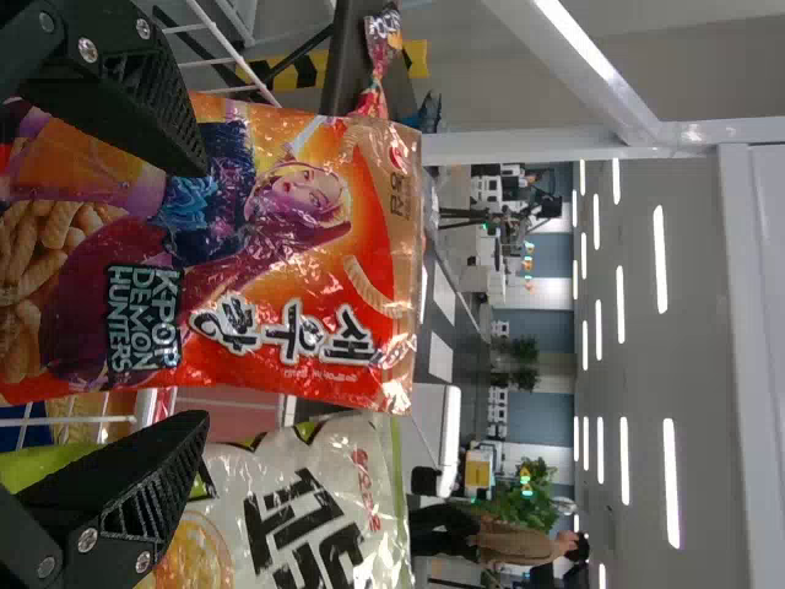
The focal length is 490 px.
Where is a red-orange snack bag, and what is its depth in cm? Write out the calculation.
Position in the image: (265, 275)
Opposite edges: (206, 384), (213, 97)
Apparent size = sqrt((213 - 206)^2 + (384 - 97)^2) = 287 px
Real size ≈ 14.0 cm
Depth = focal length * real size / apparent size = 490 * 14.0 / 287 = 23.9 cm
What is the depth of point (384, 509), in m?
0.267
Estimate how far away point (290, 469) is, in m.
0.252
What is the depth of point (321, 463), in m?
0.261
